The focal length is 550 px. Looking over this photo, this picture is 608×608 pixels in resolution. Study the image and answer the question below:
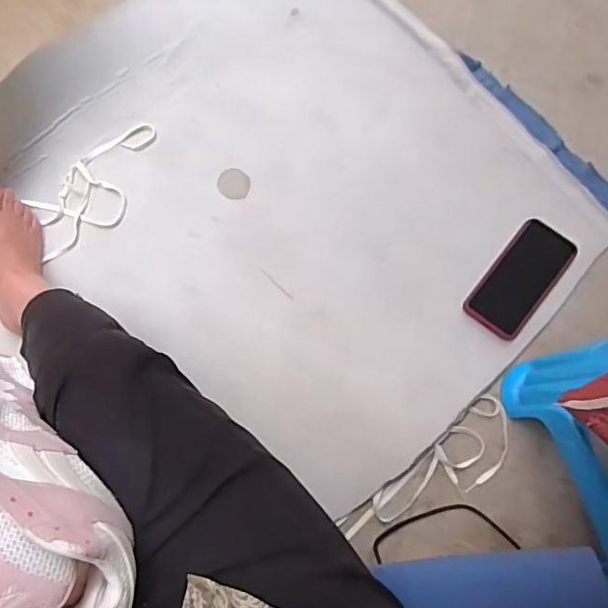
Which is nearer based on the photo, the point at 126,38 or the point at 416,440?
the point at 416,440

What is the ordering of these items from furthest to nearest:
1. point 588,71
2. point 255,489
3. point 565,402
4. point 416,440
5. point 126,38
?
point 588,71, point 126,38, point 416,440, point 565,402, point 255,489

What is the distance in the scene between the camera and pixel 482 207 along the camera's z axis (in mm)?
823

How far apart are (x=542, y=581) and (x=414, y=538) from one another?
294 millimetres

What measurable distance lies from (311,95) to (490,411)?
52.9 centimetres

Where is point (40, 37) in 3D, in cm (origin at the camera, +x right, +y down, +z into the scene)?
(-40.4, -40.5, 83.0)

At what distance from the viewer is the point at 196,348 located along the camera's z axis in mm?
733

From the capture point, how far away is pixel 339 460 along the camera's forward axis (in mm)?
734

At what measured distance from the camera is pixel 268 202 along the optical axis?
0.820 metres

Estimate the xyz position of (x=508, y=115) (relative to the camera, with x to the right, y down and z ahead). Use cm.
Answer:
(28.5, -26.7, 88.2)

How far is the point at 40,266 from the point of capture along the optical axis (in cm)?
73.6

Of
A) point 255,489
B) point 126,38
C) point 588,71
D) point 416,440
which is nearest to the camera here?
point 255,489

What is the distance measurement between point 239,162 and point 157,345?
0.305m

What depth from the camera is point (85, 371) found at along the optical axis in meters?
0.407

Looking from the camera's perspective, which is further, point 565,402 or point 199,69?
point 199,69

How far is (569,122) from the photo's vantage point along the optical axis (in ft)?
3.004

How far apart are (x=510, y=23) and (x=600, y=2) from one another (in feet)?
0.440

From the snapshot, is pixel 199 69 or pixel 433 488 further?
pixel 199 69

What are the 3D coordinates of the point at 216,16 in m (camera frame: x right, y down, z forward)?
(-0.142, -0.436, 0.878)

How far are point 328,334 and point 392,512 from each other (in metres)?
0.250

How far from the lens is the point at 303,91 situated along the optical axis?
2.881 ft

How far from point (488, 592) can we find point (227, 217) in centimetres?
56.3

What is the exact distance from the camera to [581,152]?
90.5 cm
